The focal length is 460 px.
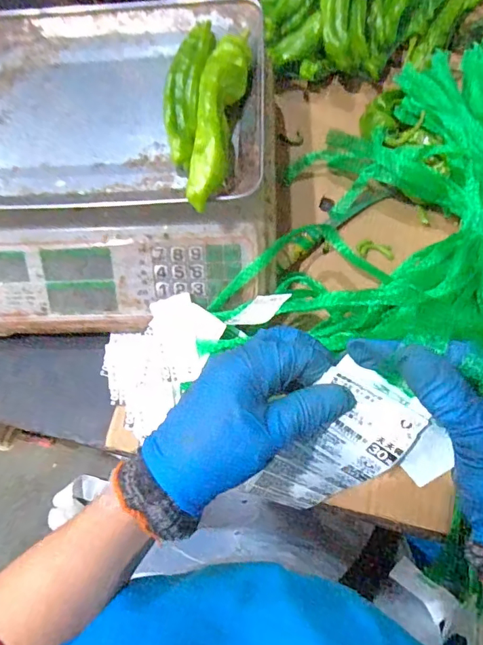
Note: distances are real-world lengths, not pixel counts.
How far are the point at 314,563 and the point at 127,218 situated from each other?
1.230 feet

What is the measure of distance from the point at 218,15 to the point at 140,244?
0.249 metres

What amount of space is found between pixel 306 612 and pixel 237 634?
0.158ft

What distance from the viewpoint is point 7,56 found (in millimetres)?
479

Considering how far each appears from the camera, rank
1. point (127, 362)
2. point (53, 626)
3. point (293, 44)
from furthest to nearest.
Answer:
point (293, 44) → point (127, 362) → point (53, 626)

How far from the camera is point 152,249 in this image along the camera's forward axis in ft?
1.401

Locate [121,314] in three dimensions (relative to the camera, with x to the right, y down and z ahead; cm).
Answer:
(-11.8, -0.8, 45.4)

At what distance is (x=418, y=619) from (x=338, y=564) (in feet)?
0.282

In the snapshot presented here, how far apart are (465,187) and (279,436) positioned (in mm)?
352

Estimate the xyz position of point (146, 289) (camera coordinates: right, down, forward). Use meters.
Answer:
(-0.092, -0.032, 0.444)

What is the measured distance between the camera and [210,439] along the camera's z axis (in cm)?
24.1

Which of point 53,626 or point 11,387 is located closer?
point 53,626

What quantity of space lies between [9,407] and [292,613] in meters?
0.360

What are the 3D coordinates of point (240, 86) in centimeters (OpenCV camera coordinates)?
(-0.1, -21.1, 41.1)

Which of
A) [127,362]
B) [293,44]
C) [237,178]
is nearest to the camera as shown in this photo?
[237,178]

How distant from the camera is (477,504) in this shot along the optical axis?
0.807ft

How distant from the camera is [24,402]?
486mm

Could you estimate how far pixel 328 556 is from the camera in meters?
0.476

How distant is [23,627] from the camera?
0.840ft

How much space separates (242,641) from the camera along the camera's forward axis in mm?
237

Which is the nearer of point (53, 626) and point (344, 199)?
point (53, 626)

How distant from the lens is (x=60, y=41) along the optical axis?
474 millimetres

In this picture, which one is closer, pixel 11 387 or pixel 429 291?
pixel 429 291
